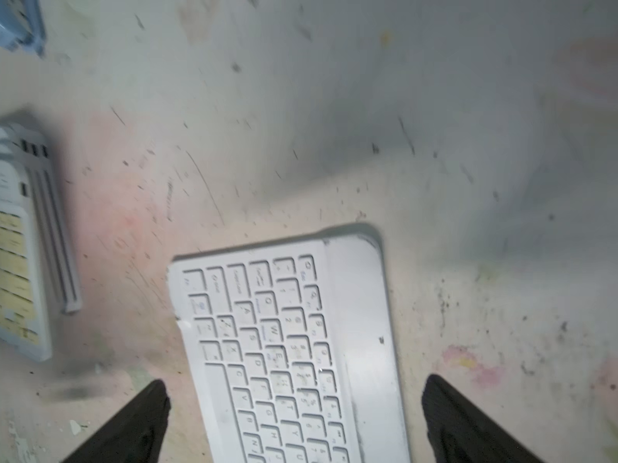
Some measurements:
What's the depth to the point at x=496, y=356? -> Maybe 5.3 inches.
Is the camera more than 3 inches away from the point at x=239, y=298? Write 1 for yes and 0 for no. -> 1
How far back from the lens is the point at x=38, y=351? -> Maybe 7.9 inches.
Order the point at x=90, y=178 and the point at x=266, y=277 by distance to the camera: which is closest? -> The point at x=266, y=277, by the look of it.
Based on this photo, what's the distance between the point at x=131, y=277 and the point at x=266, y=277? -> Around 5.1 inches, point to point.
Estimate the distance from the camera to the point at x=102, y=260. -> About 8.5 inches from the camera.
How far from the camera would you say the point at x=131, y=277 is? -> Somewhere near 8.2 inches.
